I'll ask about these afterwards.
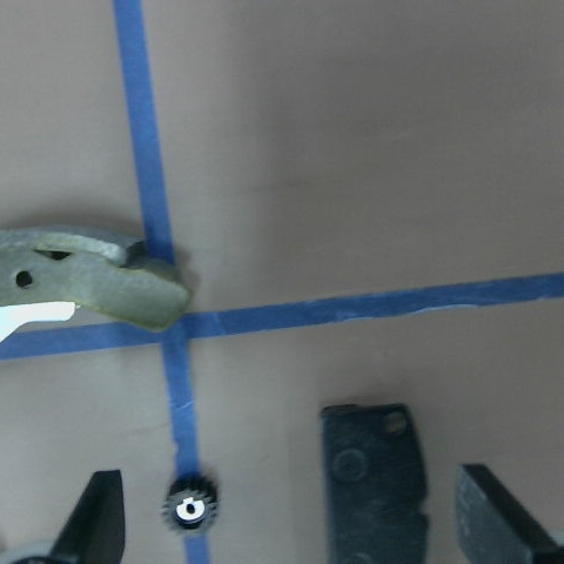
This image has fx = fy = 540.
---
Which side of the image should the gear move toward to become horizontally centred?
right
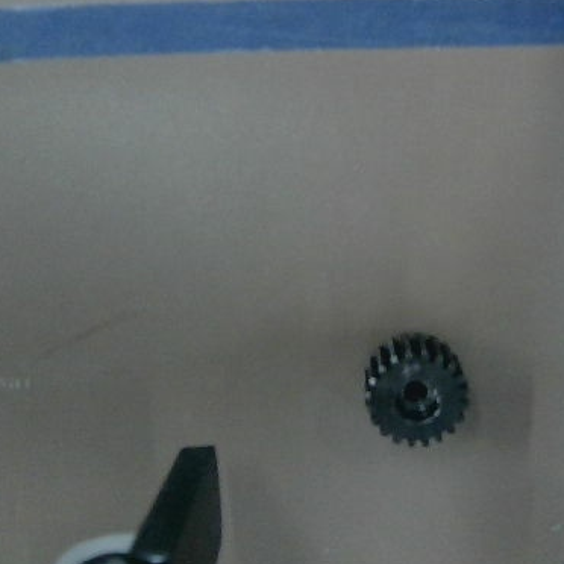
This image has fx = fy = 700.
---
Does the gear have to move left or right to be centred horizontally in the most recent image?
left
